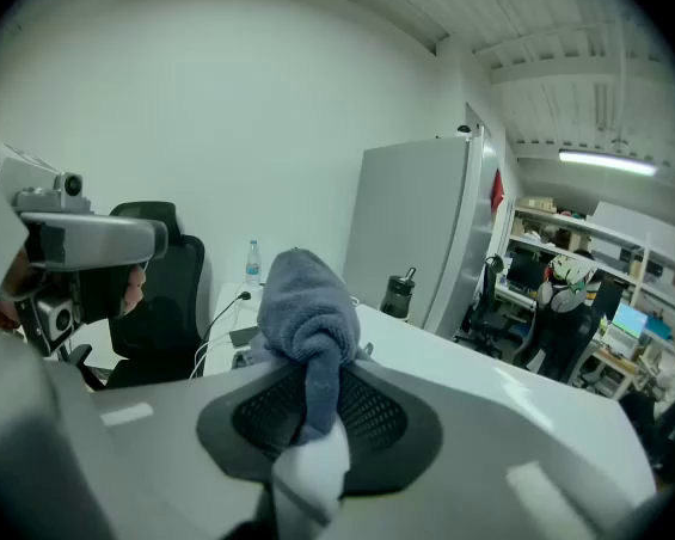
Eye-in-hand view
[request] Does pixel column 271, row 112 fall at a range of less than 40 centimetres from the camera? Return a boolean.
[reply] False
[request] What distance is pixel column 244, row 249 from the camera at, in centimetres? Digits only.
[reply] 80.4
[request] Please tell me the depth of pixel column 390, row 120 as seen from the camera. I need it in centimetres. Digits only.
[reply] 89.3
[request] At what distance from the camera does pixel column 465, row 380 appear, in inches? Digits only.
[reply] 5.6
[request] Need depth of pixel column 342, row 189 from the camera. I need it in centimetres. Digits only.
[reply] 91.9
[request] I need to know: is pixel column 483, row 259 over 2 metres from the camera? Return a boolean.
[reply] False
